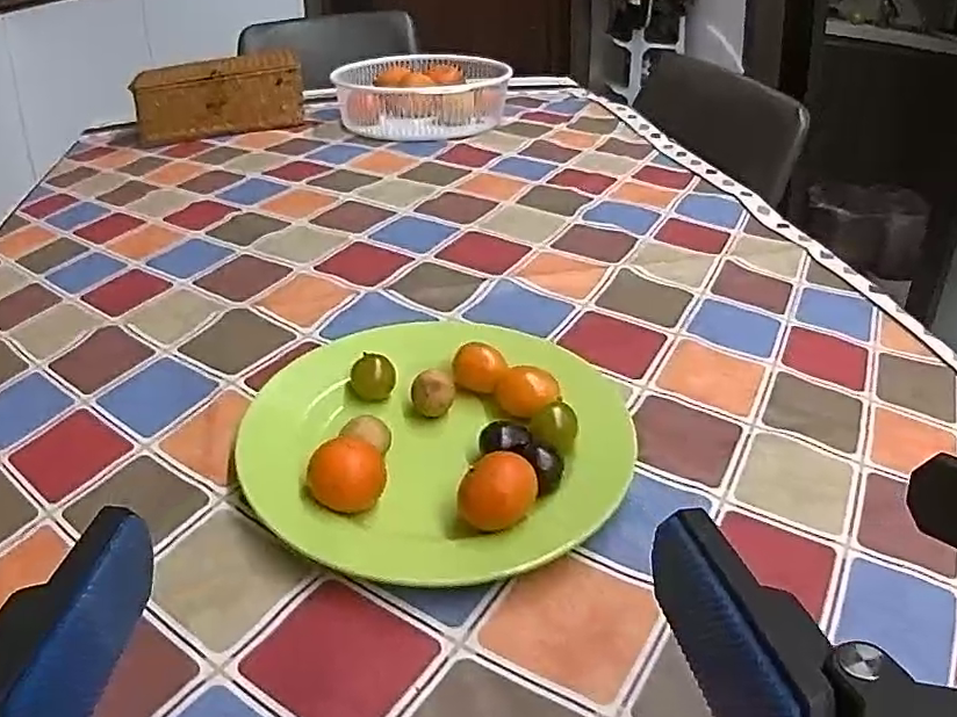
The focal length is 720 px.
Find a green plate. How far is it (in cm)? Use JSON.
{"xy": [412, 542], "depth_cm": 32.9}
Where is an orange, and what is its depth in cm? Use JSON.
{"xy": [497, 490], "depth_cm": 32.5}
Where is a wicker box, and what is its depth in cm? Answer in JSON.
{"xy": [251, 92], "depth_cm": 98.4}
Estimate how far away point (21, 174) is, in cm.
181.4
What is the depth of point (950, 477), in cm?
11.6
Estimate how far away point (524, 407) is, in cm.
40.2
